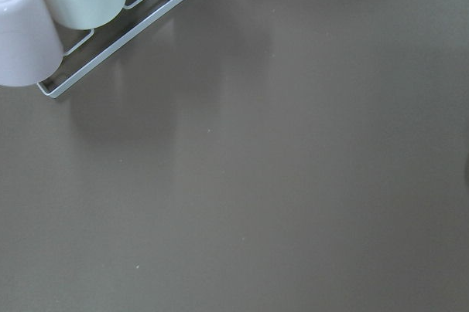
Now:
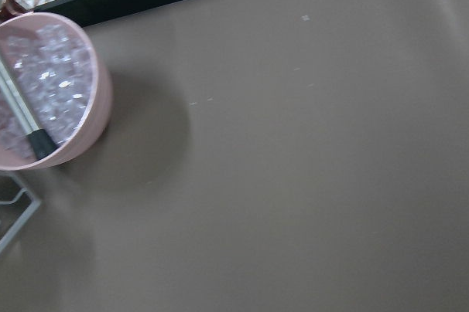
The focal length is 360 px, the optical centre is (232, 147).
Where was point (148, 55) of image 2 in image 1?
out of view
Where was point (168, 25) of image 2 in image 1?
out of view
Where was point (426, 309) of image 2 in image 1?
out of view
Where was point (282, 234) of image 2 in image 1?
[444, 74]
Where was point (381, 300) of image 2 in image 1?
out of view
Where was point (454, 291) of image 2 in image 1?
out of view
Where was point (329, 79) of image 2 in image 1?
out of view
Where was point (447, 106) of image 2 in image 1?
out of view
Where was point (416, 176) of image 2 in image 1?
out of view
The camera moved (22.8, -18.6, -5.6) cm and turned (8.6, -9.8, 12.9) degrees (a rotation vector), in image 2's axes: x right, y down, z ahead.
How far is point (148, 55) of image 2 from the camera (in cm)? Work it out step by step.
Same point in image 1: out of view, so can't triangulate
Depth by eye ≈ 50.9 cm
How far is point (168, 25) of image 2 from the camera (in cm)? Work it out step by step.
Same point in image 1: out of view, so can't triangulate
Depth by eye ≈ 51.2 cm
